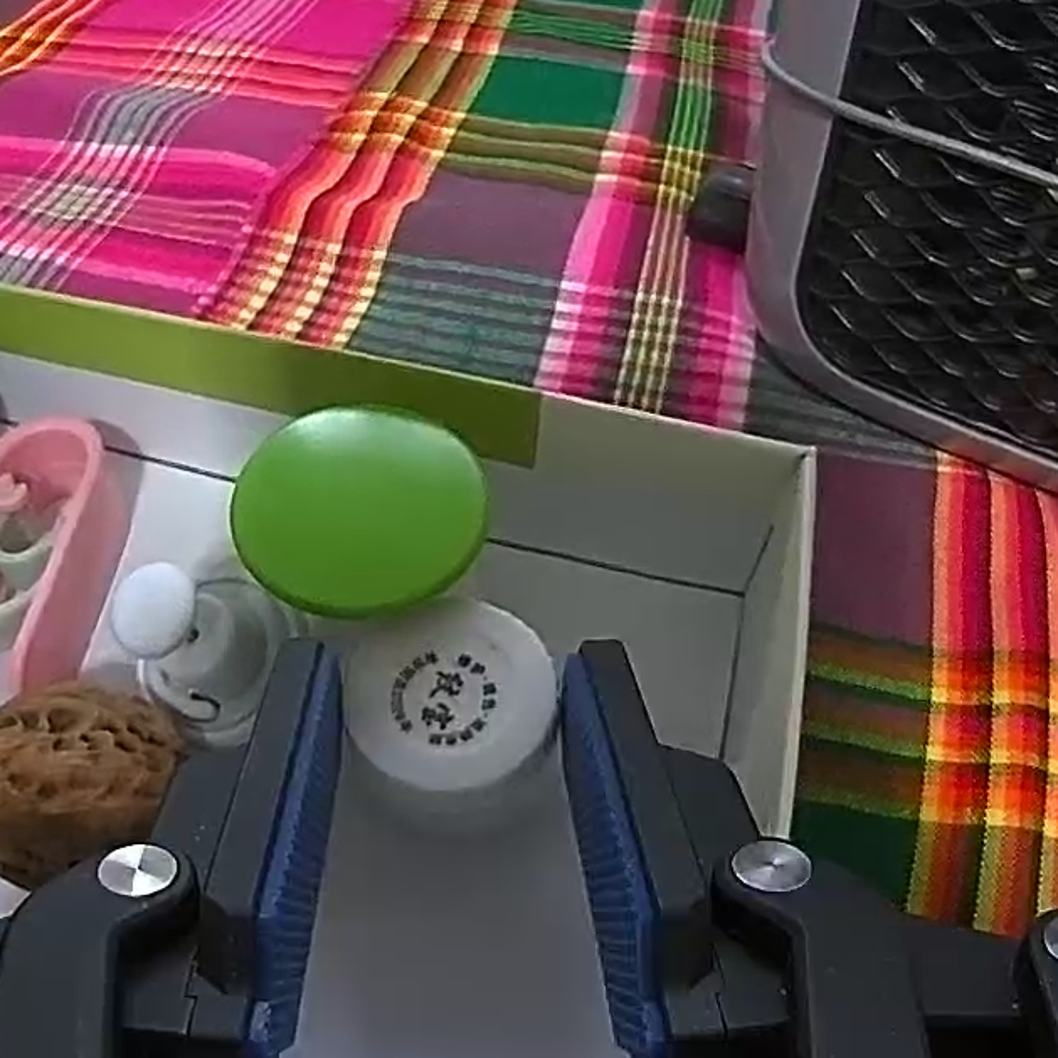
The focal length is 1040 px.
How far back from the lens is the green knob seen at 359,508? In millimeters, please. 129 millimeters.
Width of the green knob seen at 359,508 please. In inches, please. 1.3 inches.
